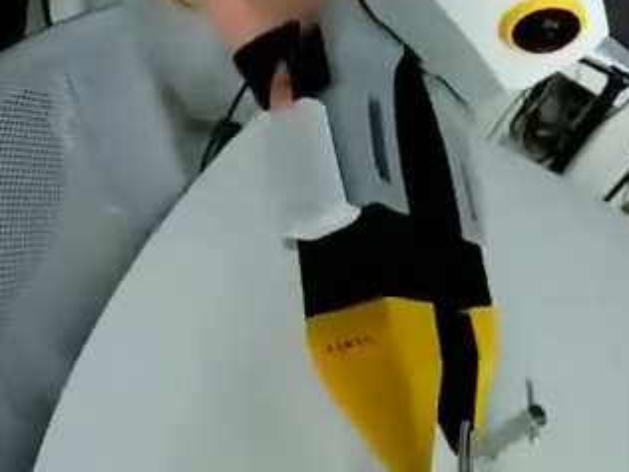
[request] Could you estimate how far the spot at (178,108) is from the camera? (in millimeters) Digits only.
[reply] 346
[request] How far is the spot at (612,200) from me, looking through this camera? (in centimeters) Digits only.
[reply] 181.1
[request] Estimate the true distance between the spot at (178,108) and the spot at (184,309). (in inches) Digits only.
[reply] 7.1
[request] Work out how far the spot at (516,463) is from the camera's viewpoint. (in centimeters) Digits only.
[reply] 21.9
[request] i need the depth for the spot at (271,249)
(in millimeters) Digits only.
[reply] 314
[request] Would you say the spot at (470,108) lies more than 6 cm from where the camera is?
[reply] yes
